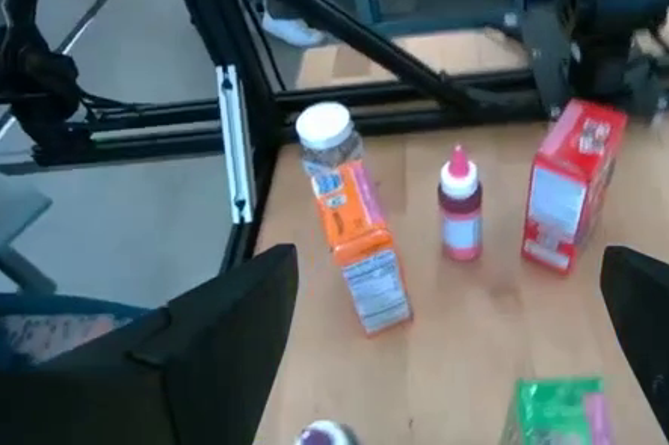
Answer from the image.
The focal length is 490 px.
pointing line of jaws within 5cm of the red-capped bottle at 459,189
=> No.
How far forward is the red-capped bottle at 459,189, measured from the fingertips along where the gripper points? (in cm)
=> 24.1
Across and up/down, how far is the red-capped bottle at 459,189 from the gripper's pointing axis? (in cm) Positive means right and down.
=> 2.6, 7.5
